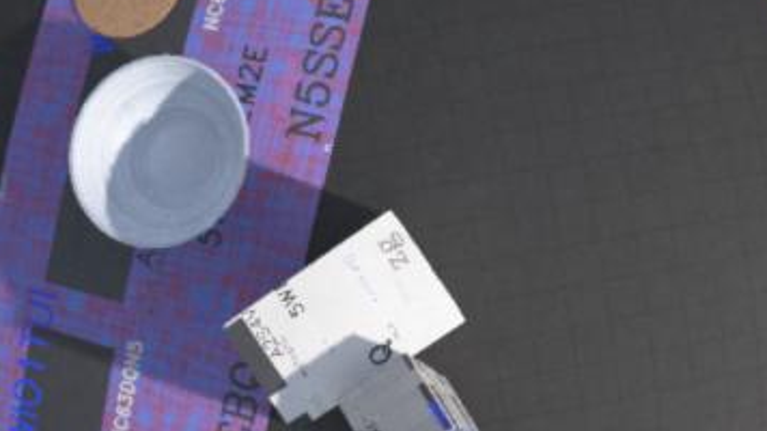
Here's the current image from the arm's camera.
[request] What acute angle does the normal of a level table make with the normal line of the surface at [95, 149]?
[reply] 60 deg
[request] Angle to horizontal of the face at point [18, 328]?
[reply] 0 deg
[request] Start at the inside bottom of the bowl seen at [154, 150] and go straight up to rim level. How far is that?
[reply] 2.2in
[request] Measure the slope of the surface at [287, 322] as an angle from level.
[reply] 0 deg
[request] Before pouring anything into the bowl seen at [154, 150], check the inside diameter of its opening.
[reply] 5.0in
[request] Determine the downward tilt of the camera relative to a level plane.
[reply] 85 deg
